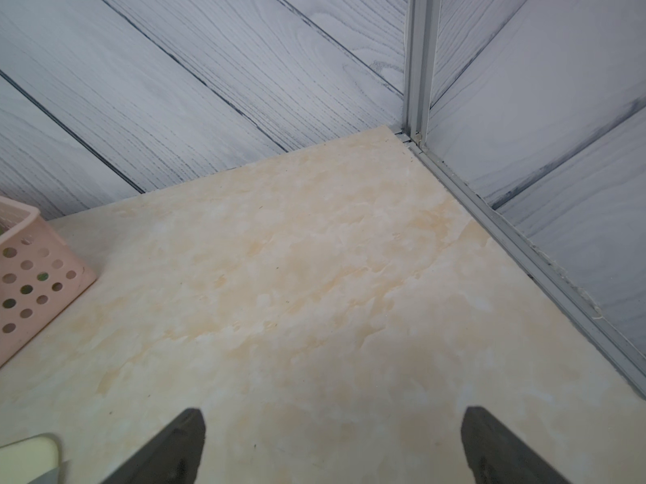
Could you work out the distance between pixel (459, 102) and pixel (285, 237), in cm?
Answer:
Approximately 27.4 centimetres.
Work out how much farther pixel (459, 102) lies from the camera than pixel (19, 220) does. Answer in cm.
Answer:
Around 7.6 centimetres deeper.
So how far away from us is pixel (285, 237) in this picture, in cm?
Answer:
It's roughly 29.0 centimetres from the lens.
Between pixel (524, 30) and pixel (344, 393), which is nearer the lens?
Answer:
That's pixel (344, 393).
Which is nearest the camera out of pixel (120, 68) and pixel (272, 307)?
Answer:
Pixel (272, 307) is in front.
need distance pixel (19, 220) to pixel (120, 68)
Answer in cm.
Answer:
Best guess: 19.6 centimetres.
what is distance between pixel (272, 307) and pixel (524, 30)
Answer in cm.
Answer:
Straight line: 33.5 centimetres.
